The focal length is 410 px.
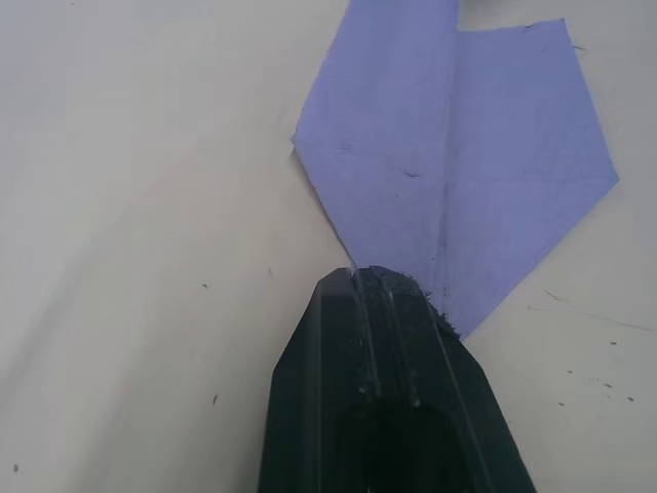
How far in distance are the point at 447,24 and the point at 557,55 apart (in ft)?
0.13

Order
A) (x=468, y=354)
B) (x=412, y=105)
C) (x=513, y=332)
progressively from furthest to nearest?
(x=412, y=105) → (x=513, y=332) → (x=468, y=354)

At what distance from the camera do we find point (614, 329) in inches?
3.59

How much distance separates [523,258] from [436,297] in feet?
0.08

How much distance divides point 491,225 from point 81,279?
0.11 metres

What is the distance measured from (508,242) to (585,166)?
0.120 feet

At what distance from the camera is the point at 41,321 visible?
100mm

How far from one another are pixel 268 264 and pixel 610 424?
0.08 metres

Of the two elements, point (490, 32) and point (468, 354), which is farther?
point (490, 32)

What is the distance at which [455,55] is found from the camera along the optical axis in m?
0.13

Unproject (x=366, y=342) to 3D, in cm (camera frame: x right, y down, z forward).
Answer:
(0.6, 1.5, 6.2)

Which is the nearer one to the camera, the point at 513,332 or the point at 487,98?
the point at 513,332

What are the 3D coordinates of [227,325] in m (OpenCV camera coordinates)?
(-0.025, 0.019, 0.098)

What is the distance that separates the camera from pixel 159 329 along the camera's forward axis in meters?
0.10

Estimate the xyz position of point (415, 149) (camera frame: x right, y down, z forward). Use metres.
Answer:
(0.025, -0.028, 0.115)

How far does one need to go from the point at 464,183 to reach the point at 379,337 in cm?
6.3

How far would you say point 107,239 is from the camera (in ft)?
0.37

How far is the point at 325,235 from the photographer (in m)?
0.11

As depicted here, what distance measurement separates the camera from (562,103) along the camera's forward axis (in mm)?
123

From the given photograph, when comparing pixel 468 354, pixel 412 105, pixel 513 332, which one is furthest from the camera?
pixel 412 105

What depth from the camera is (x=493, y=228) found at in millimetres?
101

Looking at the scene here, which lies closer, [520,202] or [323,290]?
[323,290]

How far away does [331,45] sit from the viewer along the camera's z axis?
0.480 feet
